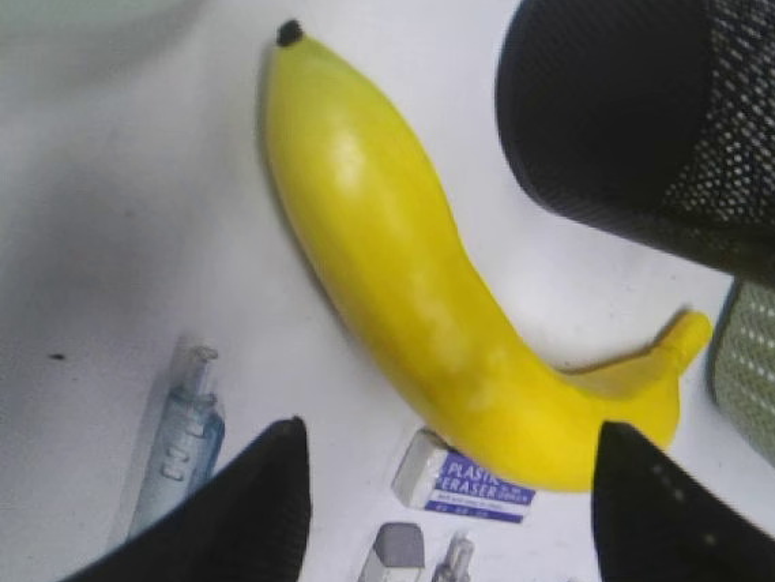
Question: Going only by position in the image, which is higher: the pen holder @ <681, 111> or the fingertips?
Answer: The pen holder @ <681, 111>.

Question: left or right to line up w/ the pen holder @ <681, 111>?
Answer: right

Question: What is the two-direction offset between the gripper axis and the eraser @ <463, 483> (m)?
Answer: 0.006 metres right, 0.058 metres down.

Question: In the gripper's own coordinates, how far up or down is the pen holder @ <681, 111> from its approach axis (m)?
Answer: 0.059 metres up.

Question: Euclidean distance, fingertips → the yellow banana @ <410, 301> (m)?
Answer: roughly 0.044 metres

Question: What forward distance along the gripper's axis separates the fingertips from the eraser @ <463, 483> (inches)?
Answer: 2.8 inches forward.

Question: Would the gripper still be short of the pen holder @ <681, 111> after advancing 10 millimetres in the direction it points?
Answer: Yep.

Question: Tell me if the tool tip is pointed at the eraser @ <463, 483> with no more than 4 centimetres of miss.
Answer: Nope.

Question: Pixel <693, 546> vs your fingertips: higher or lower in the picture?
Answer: Lower.

